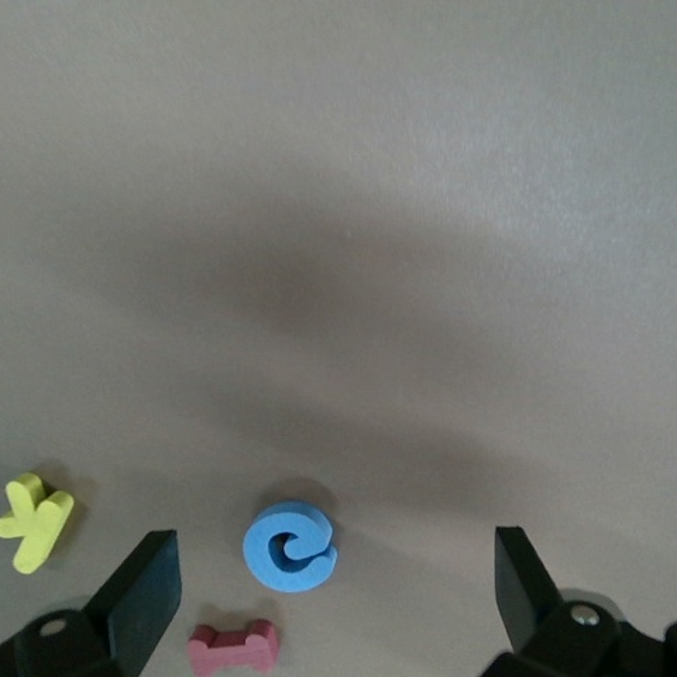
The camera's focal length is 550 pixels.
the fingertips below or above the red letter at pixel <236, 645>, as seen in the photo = Above.
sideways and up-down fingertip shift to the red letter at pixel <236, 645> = Left 1.5 in, then down 2.2 in.
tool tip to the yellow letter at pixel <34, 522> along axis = 1.2 in.
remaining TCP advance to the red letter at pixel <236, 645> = 1.2 in.
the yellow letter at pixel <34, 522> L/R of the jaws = Left.
